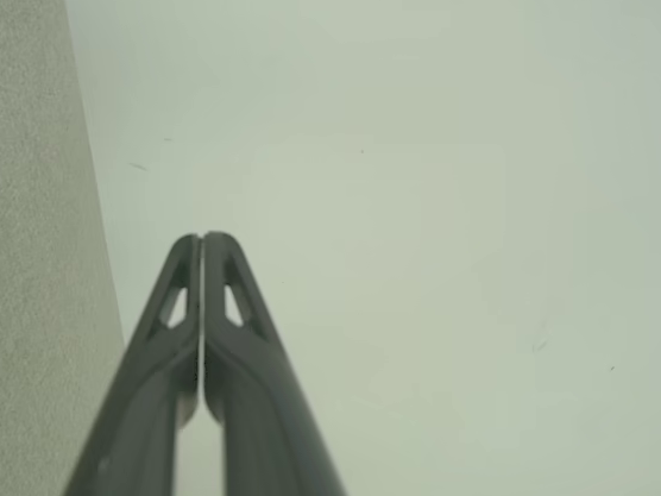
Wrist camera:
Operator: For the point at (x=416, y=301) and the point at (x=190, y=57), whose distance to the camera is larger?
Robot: point at (x=416, y=301)
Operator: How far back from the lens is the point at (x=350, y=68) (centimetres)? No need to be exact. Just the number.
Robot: 56
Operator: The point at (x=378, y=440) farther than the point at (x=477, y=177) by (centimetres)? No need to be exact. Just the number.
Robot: 18
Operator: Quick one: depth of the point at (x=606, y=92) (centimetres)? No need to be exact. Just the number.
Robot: 60
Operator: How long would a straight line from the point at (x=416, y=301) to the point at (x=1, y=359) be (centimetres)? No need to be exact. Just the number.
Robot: 51
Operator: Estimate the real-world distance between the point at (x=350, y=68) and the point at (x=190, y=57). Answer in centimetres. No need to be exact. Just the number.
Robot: 15
